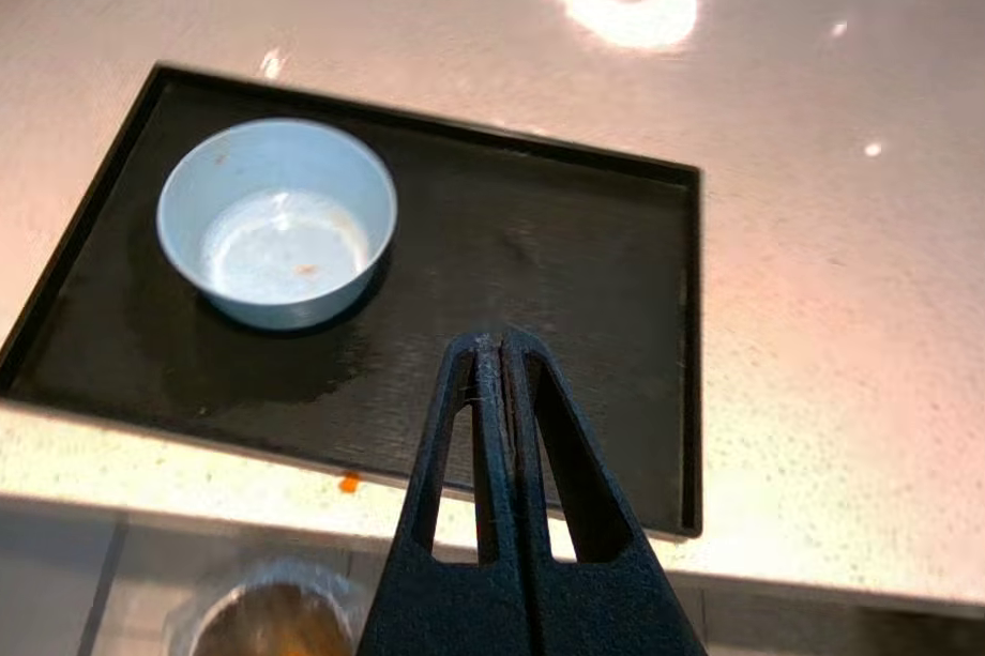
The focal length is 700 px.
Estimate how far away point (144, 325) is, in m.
0.380
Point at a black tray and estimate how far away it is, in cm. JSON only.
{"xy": [543, 245], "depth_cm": 43.6}
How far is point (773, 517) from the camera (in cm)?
38.3
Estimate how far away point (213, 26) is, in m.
0.498
